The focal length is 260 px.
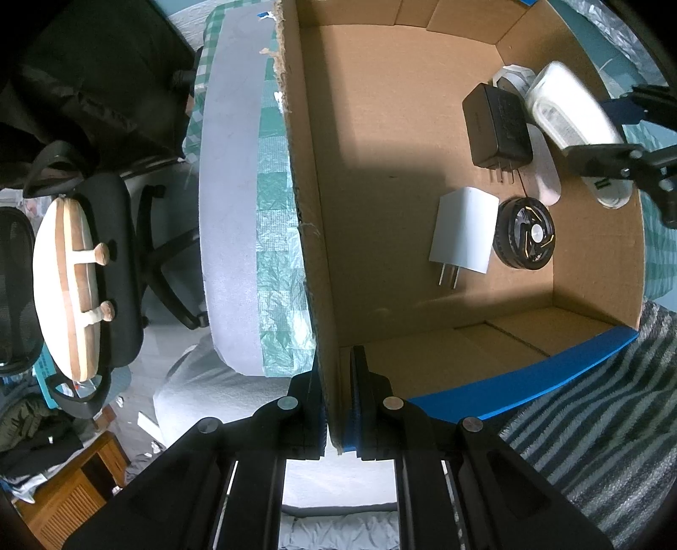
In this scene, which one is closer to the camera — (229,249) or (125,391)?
(229,249)

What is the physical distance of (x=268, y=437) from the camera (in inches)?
2.49

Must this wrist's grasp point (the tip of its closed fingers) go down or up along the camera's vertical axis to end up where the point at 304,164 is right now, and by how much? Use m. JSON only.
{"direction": "up", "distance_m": 0.079}

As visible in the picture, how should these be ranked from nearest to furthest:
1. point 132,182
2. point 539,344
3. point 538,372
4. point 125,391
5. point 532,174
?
point 538,372
point 539,344
point 532,174
point 132,182
point 125,391

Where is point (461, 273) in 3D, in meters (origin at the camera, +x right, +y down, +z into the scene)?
(0.096, -0.009, 0.183)

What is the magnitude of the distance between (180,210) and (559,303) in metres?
1.091

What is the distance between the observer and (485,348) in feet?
0.472

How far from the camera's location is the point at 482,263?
135 millimetres

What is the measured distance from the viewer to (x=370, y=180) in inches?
6.82

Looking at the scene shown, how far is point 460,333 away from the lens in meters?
0.171

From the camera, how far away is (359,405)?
0.275ft

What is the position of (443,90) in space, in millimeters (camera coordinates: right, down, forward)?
(91, -167, 162)

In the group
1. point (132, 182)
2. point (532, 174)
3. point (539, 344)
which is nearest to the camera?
point (539, 344)

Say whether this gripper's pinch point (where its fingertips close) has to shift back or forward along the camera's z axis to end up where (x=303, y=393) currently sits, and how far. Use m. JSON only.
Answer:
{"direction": "back", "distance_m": 0.042}

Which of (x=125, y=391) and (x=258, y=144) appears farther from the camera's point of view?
(x=125, y=391)

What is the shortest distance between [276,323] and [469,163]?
0.642 ft

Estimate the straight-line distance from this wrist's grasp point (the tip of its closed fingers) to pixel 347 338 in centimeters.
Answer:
5.7

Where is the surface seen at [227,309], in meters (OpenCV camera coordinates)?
(-0.082, 0.019, 0.184)

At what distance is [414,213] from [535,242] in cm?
9.9

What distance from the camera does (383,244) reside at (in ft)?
0.588

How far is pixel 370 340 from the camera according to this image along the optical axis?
187 mm

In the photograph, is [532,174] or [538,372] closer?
[538,372]

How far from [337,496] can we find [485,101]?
775 millimetres

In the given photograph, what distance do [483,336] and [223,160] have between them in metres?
0.233

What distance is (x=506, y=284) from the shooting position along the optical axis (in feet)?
0.608

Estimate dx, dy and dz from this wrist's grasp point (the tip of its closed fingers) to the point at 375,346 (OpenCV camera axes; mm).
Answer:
(27, 8, 45)

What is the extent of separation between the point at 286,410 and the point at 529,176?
0.772 feet
